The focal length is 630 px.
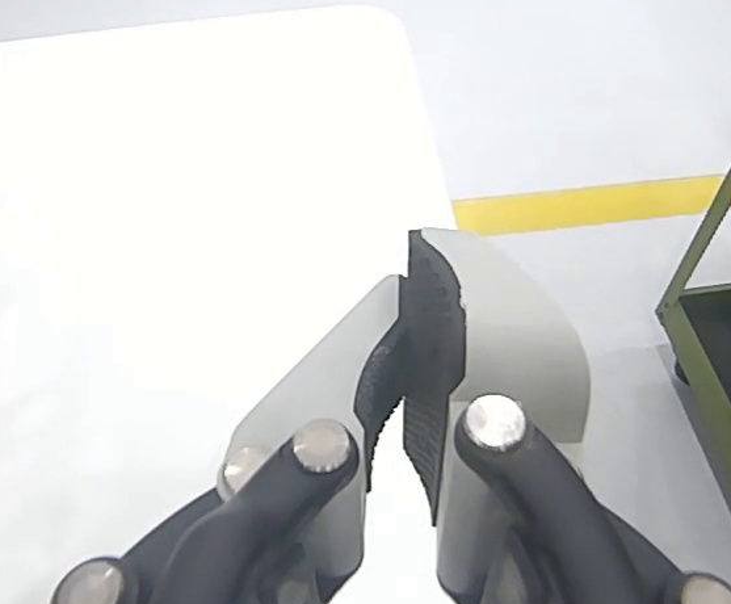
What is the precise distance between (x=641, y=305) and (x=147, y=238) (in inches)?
35.93

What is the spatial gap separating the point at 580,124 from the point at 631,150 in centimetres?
13.0

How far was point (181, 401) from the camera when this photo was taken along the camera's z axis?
34.5cm

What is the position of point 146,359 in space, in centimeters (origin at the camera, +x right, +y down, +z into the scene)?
(-12.5, 3.2, 36.3)

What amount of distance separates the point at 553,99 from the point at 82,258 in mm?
1258

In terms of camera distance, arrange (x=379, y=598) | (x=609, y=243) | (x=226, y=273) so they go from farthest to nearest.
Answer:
(x=609, y=243) → (x=226, y=273) → (x=379, y=598)

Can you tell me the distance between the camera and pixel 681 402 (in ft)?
3.19

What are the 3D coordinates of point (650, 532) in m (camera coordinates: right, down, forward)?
(0.393, 0.327, 0.864)

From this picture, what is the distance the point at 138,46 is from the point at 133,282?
254mm

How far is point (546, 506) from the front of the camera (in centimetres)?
7.5

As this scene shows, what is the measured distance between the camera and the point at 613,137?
4.388 feet

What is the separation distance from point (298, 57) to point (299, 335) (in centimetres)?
26.6

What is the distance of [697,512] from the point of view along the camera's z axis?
34.35 inches

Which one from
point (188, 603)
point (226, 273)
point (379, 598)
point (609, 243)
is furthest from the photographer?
point (609, 243)

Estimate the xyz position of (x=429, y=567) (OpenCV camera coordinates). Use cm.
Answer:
(2.6, 11.9, 28.4)

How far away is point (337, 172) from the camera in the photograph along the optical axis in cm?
43.3

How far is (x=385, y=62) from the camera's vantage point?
0.50 m

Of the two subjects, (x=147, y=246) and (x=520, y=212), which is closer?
(x=147, y=246)

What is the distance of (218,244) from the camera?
40.5 cm

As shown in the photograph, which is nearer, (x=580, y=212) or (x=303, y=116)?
(x=303, y=116)

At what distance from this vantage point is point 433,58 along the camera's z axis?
5.033 feet

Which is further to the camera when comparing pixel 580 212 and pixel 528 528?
pixel 580 212

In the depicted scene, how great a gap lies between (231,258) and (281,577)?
13.12 inches
